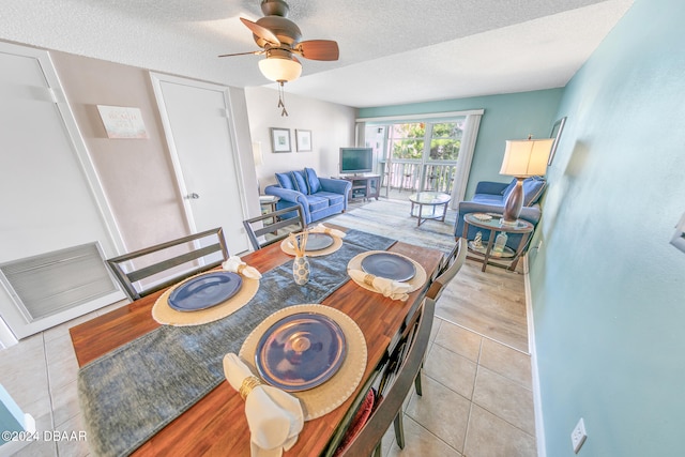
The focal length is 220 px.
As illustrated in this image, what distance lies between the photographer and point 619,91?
1315 mm

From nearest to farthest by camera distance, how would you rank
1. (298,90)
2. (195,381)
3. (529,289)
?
(195,381) < (529,289) < (298,90)

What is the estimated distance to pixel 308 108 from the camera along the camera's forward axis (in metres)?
4.67

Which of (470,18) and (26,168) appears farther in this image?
(26,168)

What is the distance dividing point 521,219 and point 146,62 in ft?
13.2

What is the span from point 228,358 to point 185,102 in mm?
2474

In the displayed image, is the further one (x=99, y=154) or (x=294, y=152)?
(x=294, y=152)

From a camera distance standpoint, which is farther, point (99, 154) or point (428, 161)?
point (428, 161)

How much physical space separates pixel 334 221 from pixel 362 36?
2906 millimetres

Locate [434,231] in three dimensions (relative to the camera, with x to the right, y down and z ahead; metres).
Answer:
(1.53, 0.05, 3.69)

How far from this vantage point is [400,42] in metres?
1.50

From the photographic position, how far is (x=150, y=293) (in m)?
1.07

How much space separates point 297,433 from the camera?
1.70 feet

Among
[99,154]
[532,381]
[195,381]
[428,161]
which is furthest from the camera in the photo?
[428,161]

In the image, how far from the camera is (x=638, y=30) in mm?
1293

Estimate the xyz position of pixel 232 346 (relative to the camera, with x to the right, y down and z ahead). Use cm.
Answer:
(-38, 40, 76)

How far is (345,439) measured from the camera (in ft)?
2.45

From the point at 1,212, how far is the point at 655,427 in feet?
10.7

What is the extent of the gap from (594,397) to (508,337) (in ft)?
3.41

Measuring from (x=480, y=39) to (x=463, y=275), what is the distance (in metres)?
2.31

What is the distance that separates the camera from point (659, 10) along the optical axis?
1105 millimetres

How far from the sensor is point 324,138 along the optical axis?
206 inches

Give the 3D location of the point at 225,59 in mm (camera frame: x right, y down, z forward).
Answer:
(-930, -1342, 1754)
